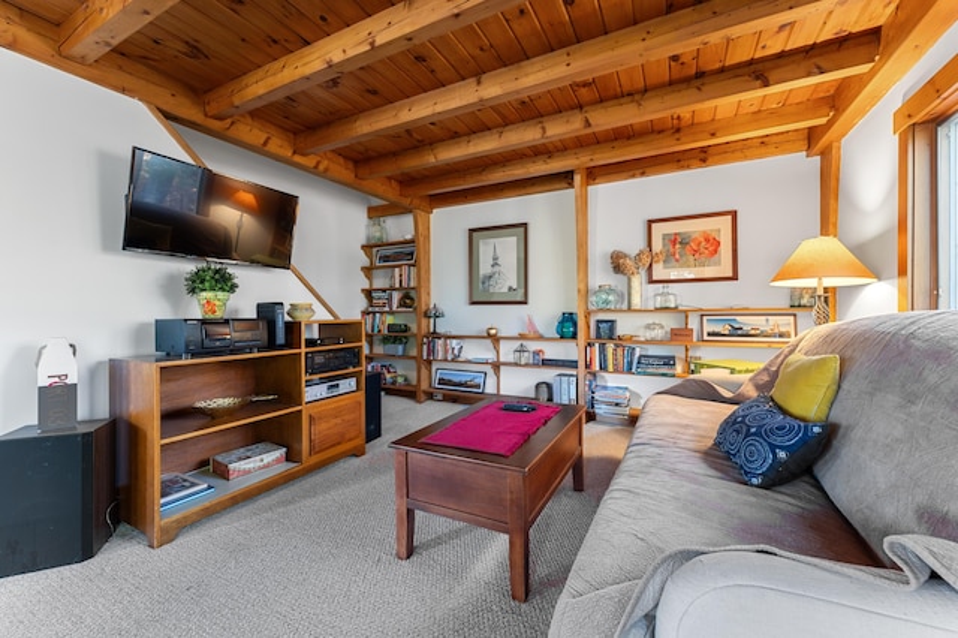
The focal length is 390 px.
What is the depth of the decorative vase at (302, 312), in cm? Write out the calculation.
Edges: (286, 312), (315, 312)
True span across the view ≈ 18.3 cm
Apparent span = 315 − 286 = 29 px
Depth = focal length × true span / apparent span = 390 × 18.3 / 29 = 246.1 cm
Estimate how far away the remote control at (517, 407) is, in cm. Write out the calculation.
Edges: (502, 406), (536, 408)
True span across the view ≈ 18.0 cm
Apparent span = √((536 − 502)² + (408 − 406)²) = 34 px
Depth = focal length × true span / apparent span = 390 × 18.0 / 34 = 206.5 cm
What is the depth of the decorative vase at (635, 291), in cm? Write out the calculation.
Edges: (634, 274), (634, 309)
True span across the view ≈ 31.5 cm
Apparent span = 309 − 274 = 35 px
Depth = focal length × true span / apparent span = 390 × 31.5 / 35 = 351.0 cm
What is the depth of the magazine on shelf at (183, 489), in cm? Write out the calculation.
Edges: (160, 508), (213, 487)
True span across the view ≈ 28.9 cm
Apparent span = √((213 − 160)² + (508 − 487)²) = 57 px
Depth = focal length × true span / apparent span = 390 × 28.9 / 57 = 197.7 cm
